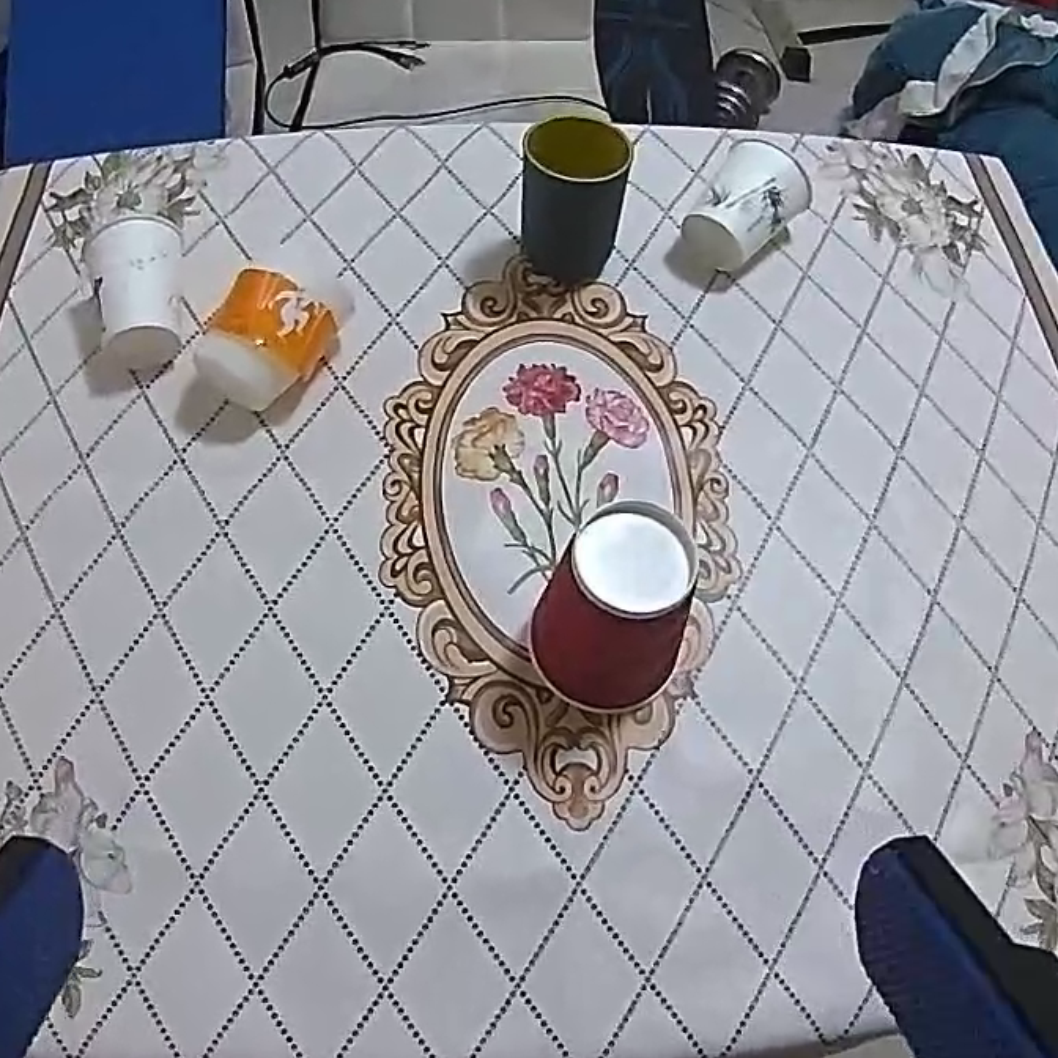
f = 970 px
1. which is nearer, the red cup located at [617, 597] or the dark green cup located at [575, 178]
The red cup is in front.
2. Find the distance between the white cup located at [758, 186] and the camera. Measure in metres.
About 0.614 metres from the camera.
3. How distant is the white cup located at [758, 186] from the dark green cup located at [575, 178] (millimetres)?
roughly 150 millimetres
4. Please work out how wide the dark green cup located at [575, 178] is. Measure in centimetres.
Probably around 6.4 centimetres.
